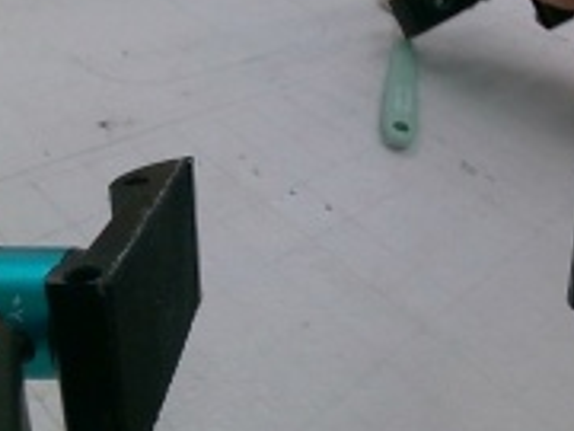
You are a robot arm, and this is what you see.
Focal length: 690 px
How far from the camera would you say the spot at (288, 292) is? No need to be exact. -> Approximately 21 cm.
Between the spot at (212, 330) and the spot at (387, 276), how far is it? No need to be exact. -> Approximately 6 cm.
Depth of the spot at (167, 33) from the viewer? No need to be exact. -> Approximately 33 cm.
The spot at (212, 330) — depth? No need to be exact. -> Approximately 19 cm.
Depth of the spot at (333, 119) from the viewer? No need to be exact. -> Approximately 30 cm.
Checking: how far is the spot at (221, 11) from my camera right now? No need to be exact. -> Approximately 36 cm.
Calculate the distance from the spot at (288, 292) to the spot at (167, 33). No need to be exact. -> Approximately 17 cm.
